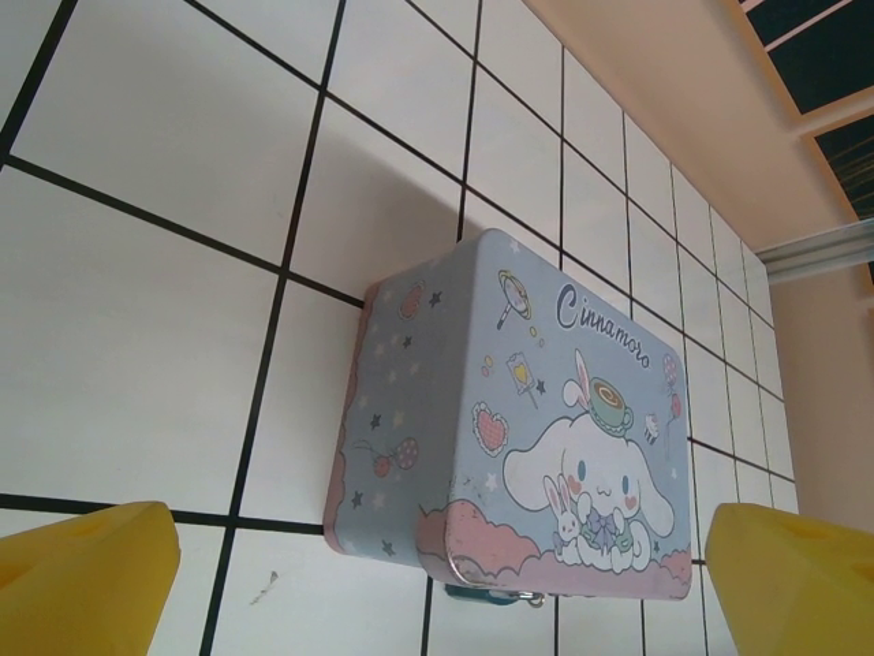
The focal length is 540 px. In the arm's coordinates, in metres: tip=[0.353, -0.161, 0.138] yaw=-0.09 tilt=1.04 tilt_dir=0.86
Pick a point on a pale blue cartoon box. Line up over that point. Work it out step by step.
Pale blue cartoon box: at (511, 458)
Where the gripper would land: (173, 516)
Gap right in the image: about 0.085 m
Gap up in the image: about 0.021 m
Image right, in the arm's axes = (cos(yaw), sin(yaw)) = (cos(-0.09), sin(-0.09)) = (0.996, -0.090)
Image up, in the arm's axes = (-sin(yaw), cos(yaw)) = (0.090, 0.996)
Move = gap right * image right + gap up * image up = 0.085 * (0.996, -0.090) + 0.021 * (0.090, 0.996) = (0.087, 0.013) m
Goal = tip + move = (0.353, -0.161) + (0.087, 0.013) = (0.440, -0.148) m
Distance to move = sqrt(0.087^2 + 0.013^2) = 0.088 m
Lined up before moving (within 0.02 m)? 0.088 >= 0.02, so no
